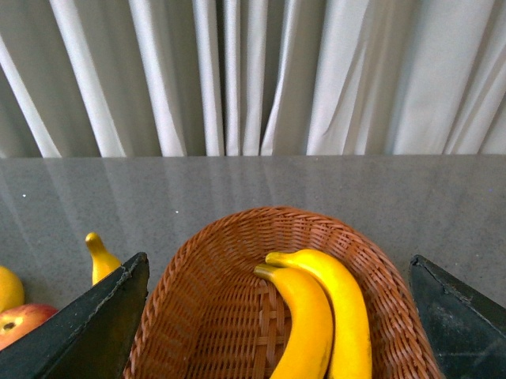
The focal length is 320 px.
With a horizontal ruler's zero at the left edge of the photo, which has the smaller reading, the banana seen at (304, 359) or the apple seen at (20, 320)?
The apple
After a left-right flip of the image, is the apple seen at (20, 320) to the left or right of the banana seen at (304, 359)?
Right
